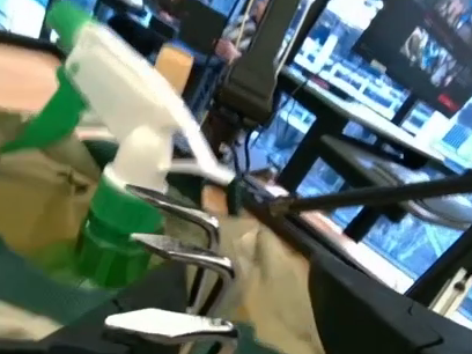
Do we move right or left to line up with the light sprayer near (120, 142)?
[1] right
[2] left
Answer:
[2]
wrist cam: the light sprayer near (120, 142) above or below the jaws' center line, how far
[1] 3 cm up
[2] 3 cm down
Answer:
[1]
How far must I push the gripper forward so the fingertips line up with the light sprayer near (120, 142)?
[1] 4 cm
[2] 2 cm
[3] 9 cm
[4] 6 cm
Answer:
[1]
